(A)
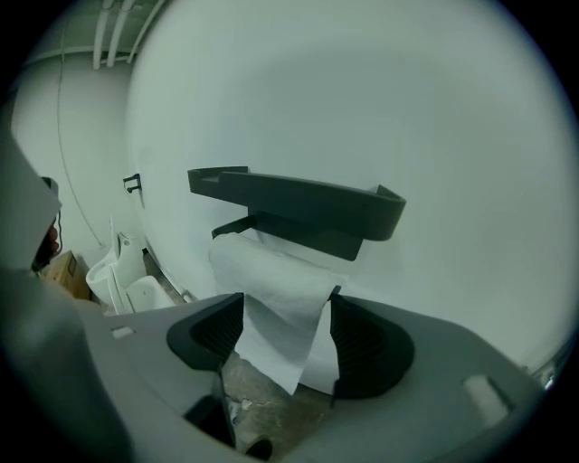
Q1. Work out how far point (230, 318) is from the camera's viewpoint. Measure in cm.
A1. 7.1 centimetres.

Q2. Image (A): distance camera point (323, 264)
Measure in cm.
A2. 19.1 centimetres.

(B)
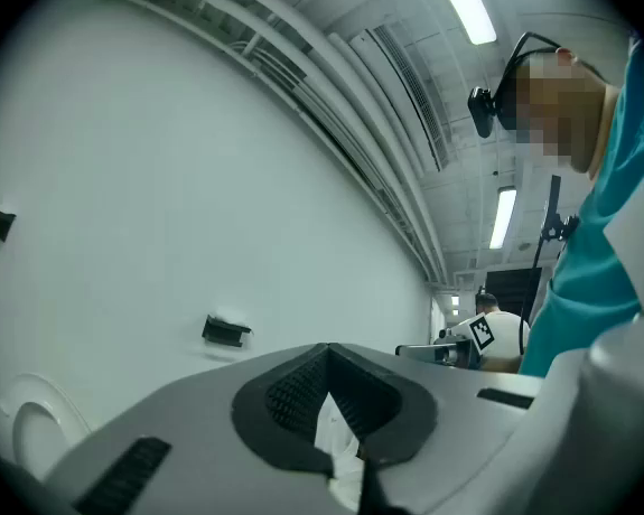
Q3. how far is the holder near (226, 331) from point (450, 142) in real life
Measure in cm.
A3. 219.9 centimetres.

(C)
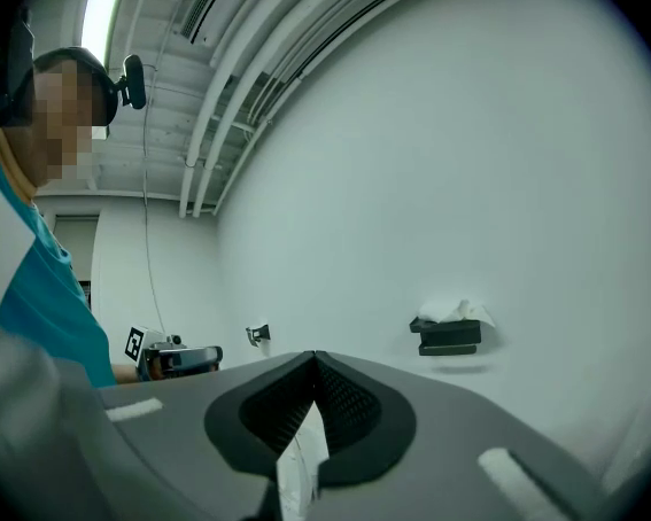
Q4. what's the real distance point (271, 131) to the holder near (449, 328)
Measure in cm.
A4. 157.7 centimetres.

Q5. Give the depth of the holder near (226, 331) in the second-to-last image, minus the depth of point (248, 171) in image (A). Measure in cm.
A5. 44.4 centimetres.

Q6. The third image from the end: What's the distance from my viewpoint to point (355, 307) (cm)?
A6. 6.1 centimetres.

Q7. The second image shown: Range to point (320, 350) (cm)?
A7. 9.7 centimetres.

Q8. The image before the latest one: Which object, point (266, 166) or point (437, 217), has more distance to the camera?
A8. Point (437, 217).

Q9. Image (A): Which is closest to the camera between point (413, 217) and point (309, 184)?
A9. Point (309, 184).

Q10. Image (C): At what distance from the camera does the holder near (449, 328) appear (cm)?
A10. 33.9 centimetres.

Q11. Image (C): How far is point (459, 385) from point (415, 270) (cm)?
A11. 37.4 centimetres.

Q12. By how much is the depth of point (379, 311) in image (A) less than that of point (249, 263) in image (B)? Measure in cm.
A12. 71.4 centimetres.

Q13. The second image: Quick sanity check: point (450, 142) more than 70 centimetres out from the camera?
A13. Yes.

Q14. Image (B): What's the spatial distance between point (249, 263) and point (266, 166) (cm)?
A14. 56.3 centimetres.

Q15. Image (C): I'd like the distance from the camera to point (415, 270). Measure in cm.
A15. 48.5 centimetres.

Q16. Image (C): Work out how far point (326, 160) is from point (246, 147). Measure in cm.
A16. 96.8 centimetres.

